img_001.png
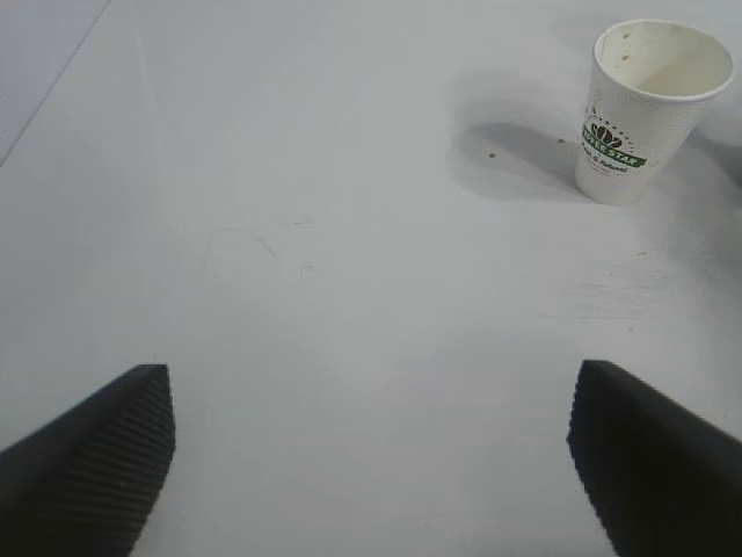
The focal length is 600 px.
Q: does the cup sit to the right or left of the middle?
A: right
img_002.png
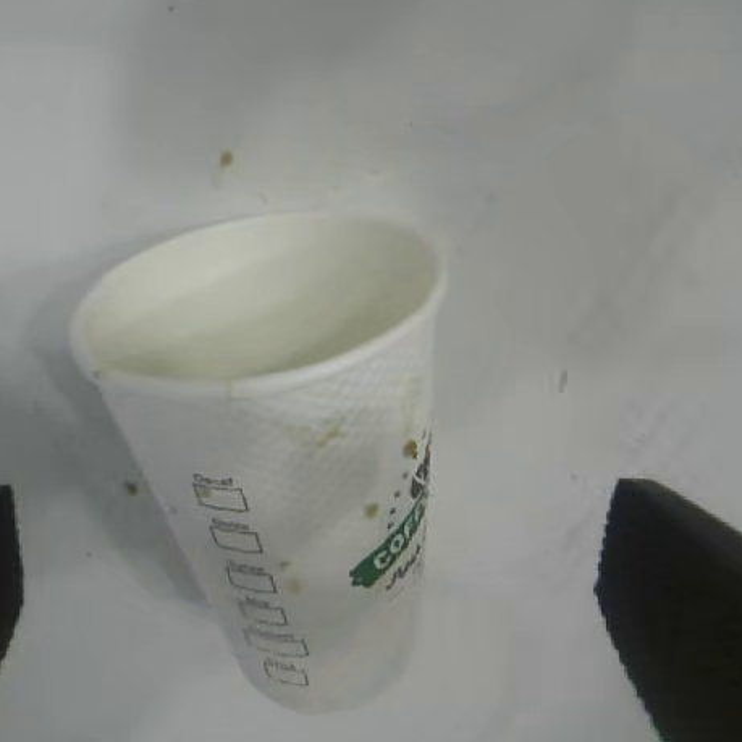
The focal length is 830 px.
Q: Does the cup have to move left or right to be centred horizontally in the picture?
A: right
